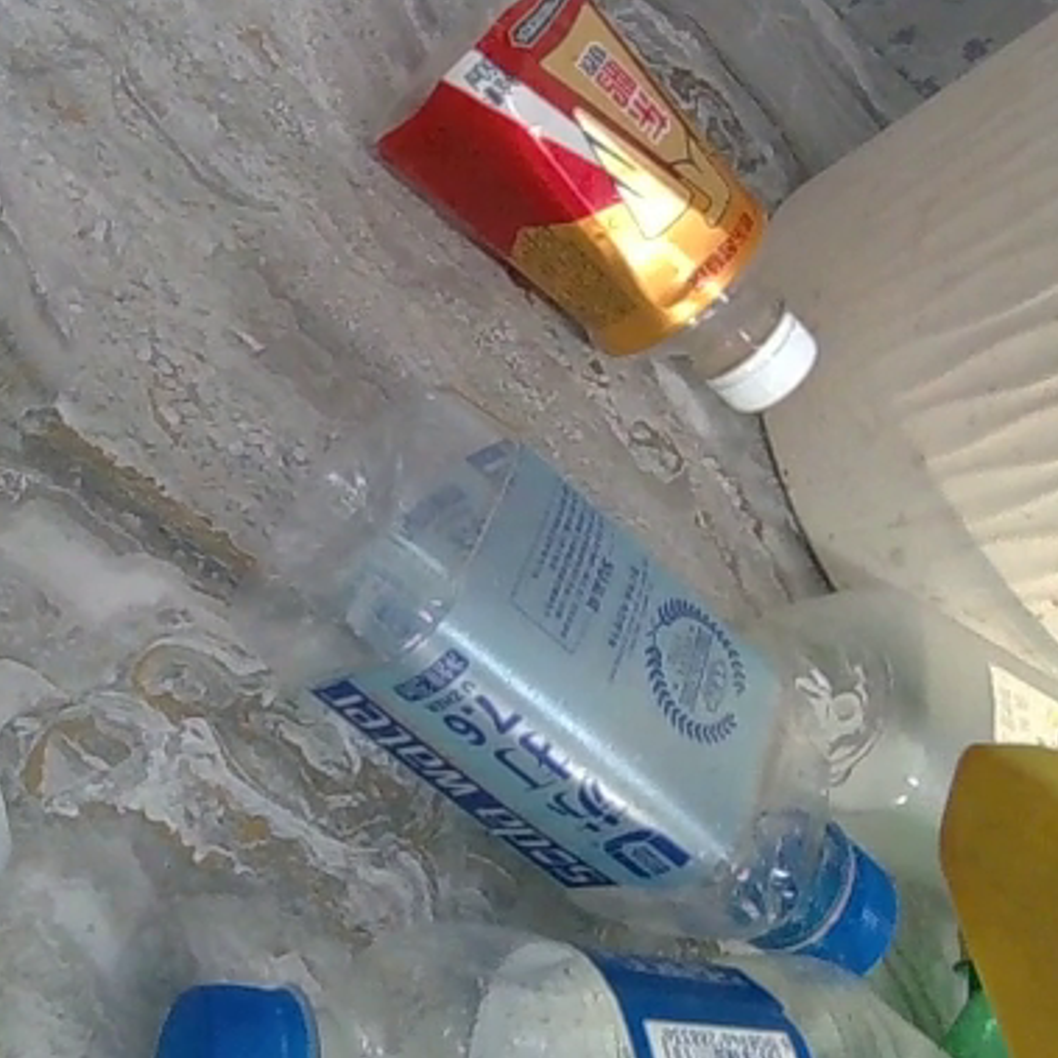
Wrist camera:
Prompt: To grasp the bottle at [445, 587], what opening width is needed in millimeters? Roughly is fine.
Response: 64mm

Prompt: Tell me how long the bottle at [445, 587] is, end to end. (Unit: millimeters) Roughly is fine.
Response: About 162mm, I think.

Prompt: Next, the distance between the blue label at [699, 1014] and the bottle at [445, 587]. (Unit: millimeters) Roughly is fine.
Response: 90mm or so.

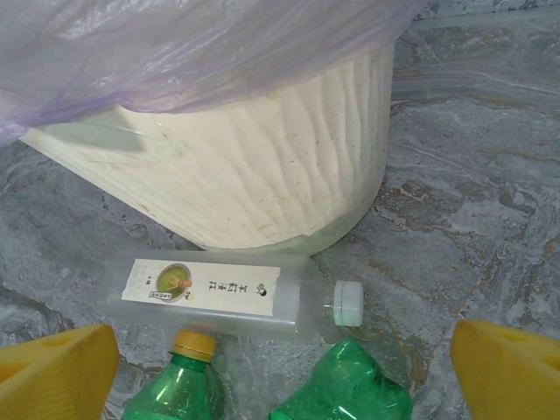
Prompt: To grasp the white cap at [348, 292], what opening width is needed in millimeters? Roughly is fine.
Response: 20mm

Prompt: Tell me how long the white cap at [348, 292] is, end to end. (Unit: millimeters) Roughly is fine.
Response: About 29mm, I think.

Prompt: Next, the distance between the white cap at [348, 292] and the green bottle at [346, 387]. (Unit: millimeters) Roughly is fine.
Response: 58mm or so.

